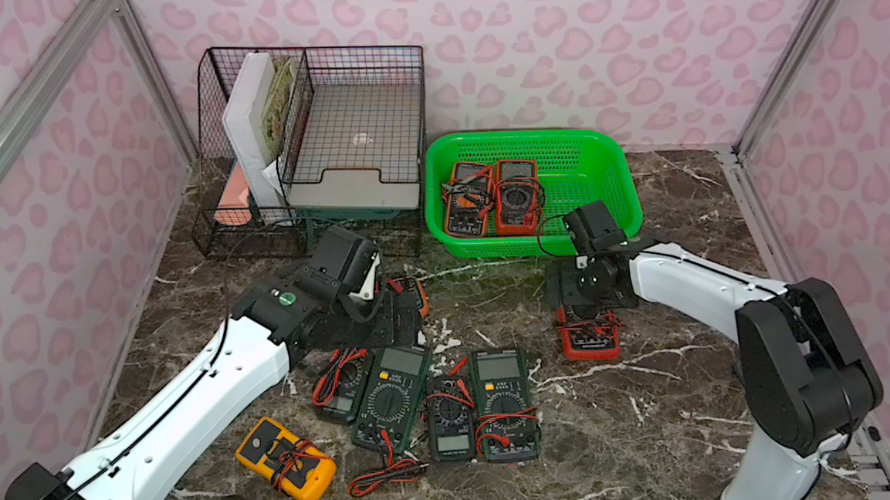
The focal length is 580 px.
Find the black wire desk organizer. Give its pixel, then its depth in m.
(297, 129), 1.081 m
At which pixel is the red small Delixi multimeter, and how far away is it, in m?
(519, 195), 1.081 m
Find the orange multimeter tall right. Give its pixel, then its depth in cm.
(469, 190), 109.8 cm
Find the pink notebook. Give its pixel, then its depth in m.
(236, 208), 1.057 m
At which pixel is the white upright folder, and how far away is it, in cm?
(258, 116), 96.5 cm
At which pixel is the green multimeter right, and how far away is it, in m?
(508, 427), 0.832 m
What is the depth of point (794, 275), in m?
1.086
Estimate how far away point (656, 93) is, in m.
1.169
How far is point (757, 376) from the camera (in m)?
0.512
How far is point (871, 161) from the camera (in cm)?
92.4
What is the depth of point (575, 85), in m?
1.148
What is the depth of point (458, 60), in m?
1.106
